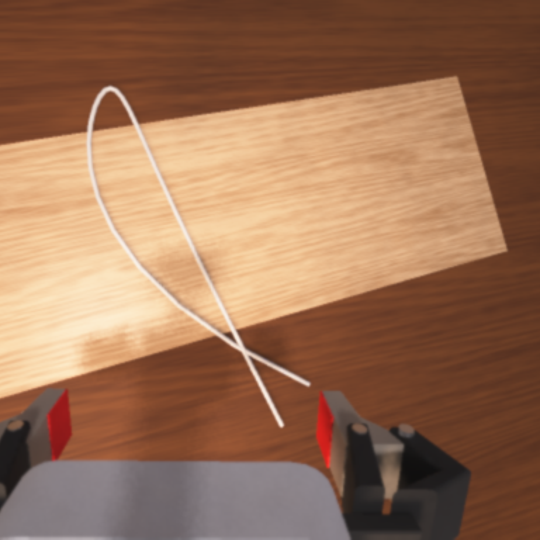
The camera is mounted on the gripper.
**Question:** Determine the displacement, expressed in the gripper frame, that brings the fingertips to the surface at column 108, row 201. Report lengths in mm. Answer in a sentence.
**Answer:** Shift 88 mm left, 68 mm up and 205 mm forward.

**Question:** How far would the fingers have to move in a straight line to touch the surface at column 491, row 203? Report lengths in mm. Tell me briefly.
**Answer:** 428 mm from the fingertips.

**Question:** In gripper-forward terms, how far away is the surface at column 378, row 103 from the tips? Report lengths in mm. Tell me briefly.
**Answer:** Close to 299 mm.

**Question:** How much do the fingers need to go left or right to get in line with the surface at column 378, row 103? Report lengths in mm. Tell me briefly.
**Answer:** 176 mm right, approximately.

